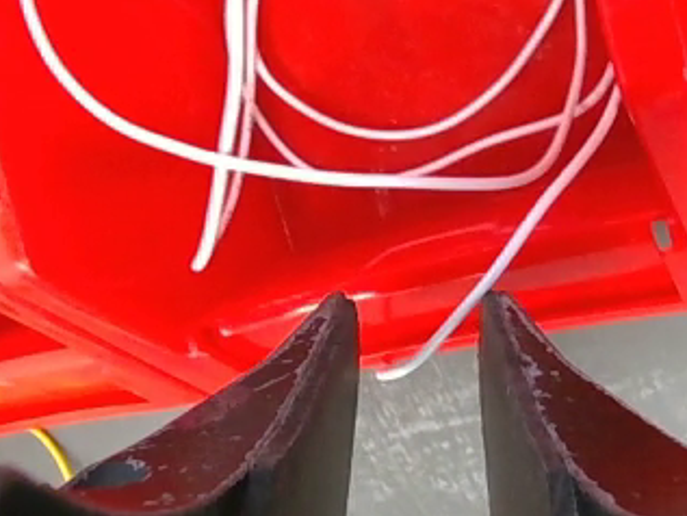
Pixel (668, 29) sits 10 cm from the camera.
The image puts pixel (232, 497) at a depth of 7 cm.
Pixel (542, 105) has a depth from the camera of 18 cm.
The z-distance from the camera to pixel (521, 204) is 16 cm.
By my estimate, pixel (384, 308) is 16 cm from the camera.
